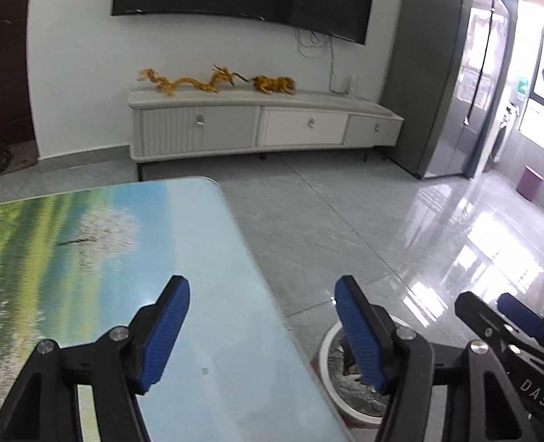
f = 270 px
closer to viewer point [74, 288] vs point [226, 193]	Point [74, 288]
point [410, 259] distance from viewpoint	1.11 m
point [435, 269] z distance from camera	1.07 m
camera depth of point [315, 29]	1.32 m
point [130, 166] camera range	1.33 m
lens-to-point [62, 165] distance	1.20 m
